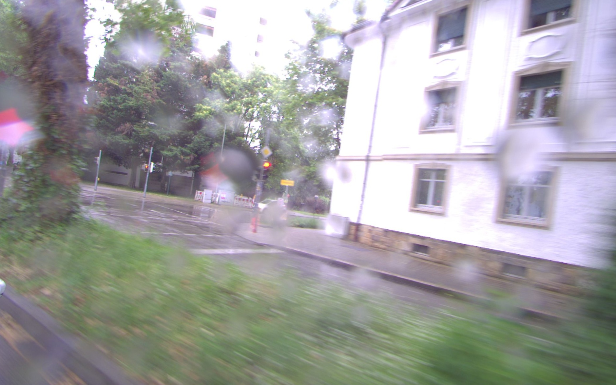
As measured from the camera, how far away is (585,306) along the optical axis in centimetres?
791

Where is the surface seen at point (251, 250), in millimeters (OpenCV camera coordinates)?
(-1715, 1684, 9706)

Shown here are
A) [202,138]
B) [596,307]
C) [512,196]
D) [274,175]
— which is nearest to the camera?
[596,307]

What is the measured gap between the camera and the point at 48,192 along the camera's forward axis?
5.62 m

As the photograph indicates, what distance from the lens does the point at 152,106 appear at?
108 feet

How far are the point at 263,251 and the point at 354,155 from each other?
24.4 feet

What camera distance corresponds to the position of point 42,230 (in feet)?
17.9

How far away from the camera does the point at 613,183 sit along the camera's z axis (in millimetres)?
8528

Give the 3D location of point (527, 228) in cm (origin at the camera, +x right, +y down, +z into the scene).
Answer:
(670, 107, 983)

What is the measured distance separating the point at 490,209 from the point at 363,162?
6.00 metres

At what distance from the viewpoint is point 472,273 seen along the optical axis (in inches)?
413

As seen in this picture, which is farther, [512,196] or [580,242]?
[512,196]

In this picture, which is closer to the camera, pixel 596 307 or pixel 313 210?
pixel 596 307

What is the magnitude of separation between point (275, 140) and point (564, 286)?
34783 mm

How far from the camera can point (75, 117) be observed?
590cm

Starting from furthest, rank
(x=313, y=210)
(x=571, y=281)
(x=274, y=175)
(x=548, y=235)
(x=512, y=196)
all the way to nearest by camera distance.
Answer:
(x=313, y=210) > (x=274, y=175) > (x=512, y=196) > (x=548, y=235) > (x=571, y=281)

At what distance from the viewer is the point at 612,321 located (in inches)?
266

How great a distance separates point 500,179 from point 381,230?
4789 millimetres

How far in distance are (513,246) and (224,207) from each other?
27.4 meters

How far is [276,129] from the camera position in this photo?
37104mm

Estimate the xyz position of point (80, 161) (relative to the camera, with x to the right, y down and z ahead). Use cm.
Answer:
(-432, -56, 616)

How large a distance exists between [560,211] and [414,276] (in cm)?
472

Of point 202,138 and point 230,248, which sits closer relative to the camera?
point 230,248
